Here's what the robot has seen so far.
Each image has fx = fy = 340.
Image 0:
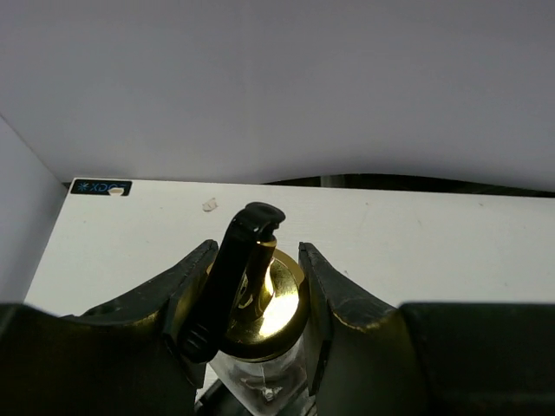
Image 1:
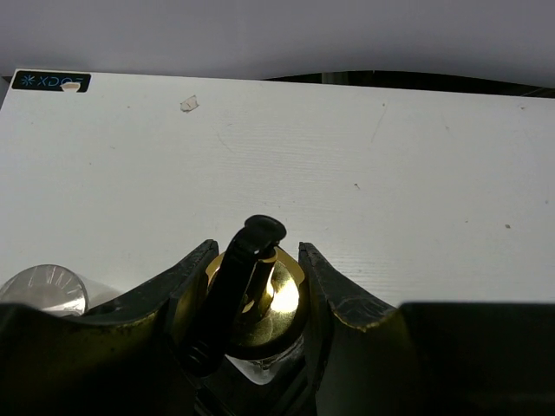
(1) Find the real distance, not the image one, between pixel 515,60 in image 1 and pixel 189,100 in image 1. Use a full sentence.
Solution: The distance of pixel 515,60 in image 1 from pixel 189,100 in image 1 is about 49.6cm.
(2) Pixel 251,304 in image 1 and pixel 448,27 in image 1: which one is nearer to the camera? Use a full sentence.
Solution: Of pixel 251,304 in image 1 and pixel 448,27 in image 1, the camera is closer to pixel 251,304 in image 1.
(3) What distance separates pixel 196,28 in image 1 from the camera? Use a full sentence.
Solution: From the lens, pixel 196,28 in image 1 is about 45.6cm away.
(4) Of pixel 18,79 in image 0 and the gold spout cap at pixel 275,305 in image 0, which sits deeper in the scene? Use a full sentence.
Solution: Out of pixel 18,79 in image 0 and the gold spout cap at pixel 275,305 in image 0, the one further from the camera is pixel 18,79 in image 0.
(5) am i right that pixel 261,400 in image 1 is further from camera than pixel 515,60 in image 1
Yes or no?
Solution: No
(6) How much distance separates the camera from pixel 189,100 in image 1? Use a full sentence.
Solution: Along the camera's viewing axis, pixel 189,100 in image 1 is 49.8cm out.
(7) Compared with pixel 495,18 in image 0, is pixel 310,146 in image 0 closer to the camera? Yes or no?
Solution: No
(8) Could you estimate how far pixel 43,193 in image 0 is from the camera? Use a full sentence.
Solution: The depth of pixel 43,193 in image 0 is 61.5cm.
